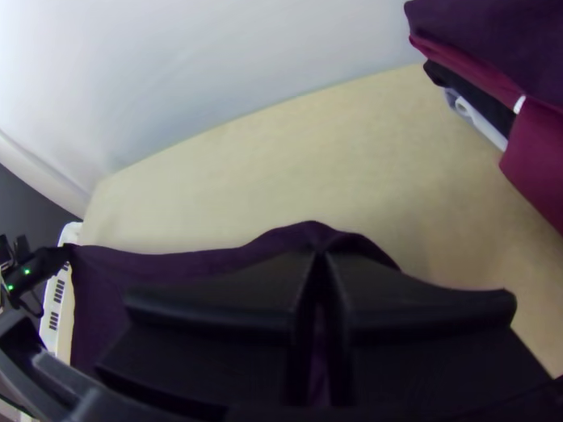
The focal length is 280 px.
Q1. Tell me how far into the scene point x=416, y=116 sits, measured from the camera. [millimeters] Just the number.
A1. 200

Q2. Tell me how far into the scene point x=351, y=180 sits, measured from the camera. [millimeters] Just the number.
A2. 213

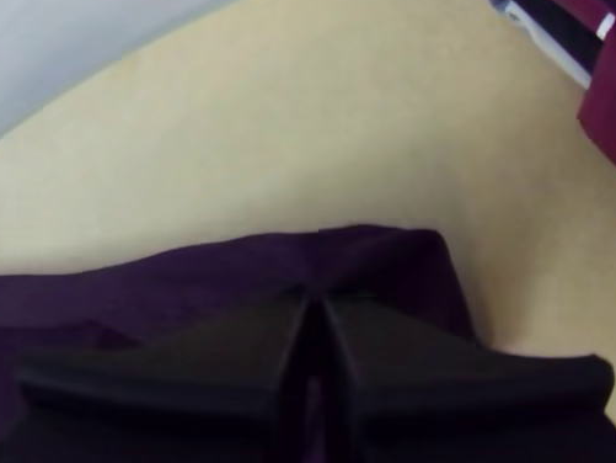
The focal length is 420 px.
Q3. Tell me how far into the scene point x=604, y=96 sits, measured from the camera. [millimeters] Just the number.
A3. 97

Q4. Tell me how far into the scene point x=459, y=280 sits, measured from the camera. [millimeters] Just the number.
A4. 181

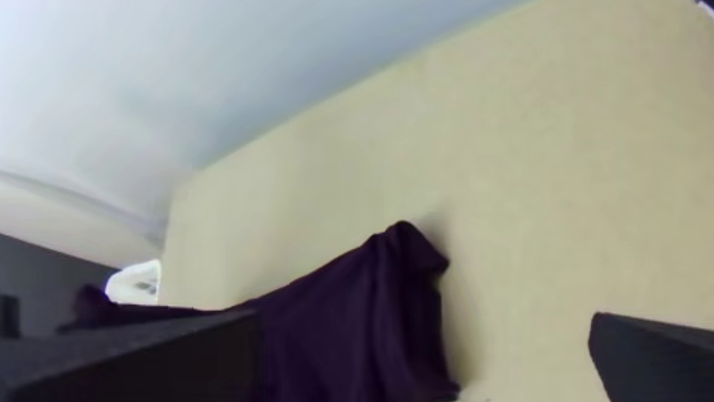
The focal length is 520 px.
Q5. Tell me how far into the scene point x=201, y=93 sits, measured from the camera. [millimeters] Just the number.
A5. 736

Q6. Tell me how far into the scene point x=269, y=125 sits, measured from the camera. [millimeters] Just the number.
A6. 807

